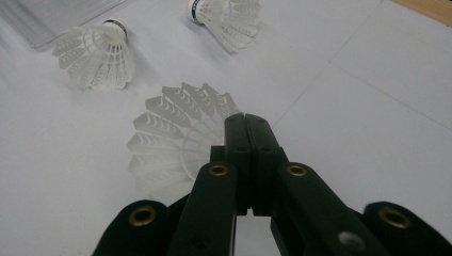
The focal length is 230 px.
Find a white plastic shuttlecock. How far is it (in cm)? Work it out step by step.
Position in the image: (92, 51)
Edge pixels: (60, 64), (128, 51)
Size in pixels = sqrt((128 - 60)**2 + (64 - 51)**2) = 69 px
Real size ~ 6.5 cm
Depth = focal length * real size / size in pixels = 230 * 6.5 / 69 = 21.7 cm
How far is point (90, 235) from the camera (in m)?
0.16
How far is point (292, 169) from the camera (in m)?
0.07
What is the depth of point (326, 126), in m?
0.21
